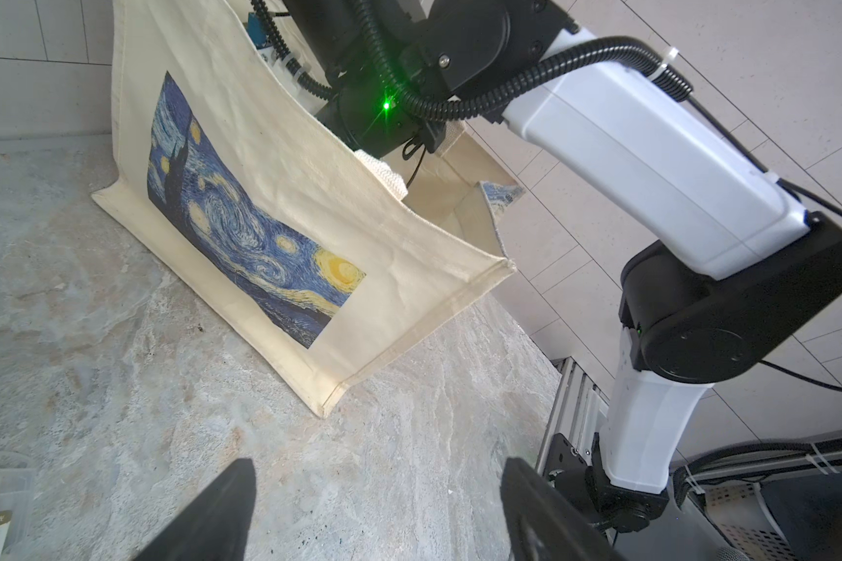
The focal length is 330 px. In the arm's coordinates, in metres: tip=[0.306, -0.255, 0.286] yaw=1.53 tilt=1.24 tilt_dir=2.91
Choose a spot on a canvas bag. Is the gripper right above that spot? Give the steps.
Canvas bag: at (327, 269)
Where the gripper would land: (222, 548)
Offset right in the image ≈ 0.005 m
Offset up in the image ≈ 0.155 m
Image right, in the arm's axes = (cos(yaw), sin(yaw)) = (cos(1.53), sin(1.53)) = (0.041, 0.999)
Image up, in the arm's axes = (-sin(yaw), cos(yaw)) = (-0.999, 0.041)
Move = offset right × image right + offset up × image up = 0.005 × (0.041, 0.999) + 0.155 × (-0.999, 0.041) = (-0.155, 0.011) m
New position = tip + move = (0.306, -0.255) + (-0.155, 0.011) = (0.151, -0.244) m
Distance to move = √((-0.155)² + 0.011²) = 0.155 m
Lined up (within 0.02 m)? 0.155 ≥ 0.02, so no
